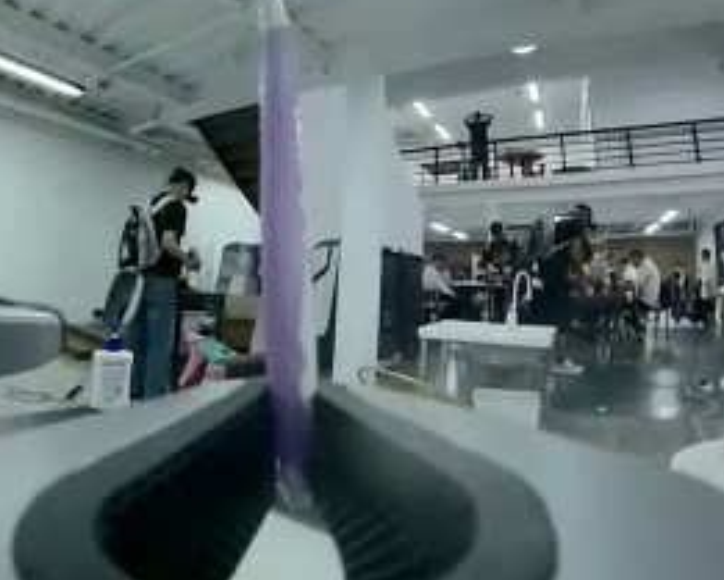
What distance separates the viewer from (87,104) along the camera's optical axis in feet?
11.655

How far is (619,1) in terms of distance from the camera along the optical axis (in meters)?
1.958

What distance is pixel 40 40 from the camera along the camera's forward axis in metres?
2.221

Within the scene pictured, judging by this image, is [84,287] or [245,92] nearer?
[245,92]

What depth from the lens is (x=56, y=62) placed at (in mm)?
2692

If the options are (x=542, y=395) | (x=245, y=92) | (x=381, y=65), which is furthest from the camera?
(x=245, y=92)

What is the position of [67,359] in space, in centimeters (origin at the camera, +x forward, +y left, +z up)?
(360.8, 282.0, -81.2)

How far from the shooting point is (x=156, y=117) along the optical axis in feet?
12.093

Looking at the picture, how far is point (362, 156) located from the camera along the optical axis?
282.0cm

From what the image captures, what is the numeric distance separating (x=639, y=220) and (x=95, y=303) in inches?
303.77

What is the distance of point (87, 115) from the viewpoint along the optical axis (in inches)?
144.56

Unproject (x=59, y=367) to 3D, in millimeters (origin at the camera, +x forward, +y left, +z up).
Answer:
(3310, 2680, -835)

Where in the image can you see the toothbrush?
(278, 170)

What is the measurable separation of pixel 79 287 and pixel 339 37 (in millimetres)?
3944

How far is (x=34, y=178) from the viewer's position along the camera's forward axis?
353.0 cm

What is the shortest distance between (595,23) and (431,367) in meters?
2.291

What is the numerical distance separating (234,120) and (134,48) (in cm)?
123.9
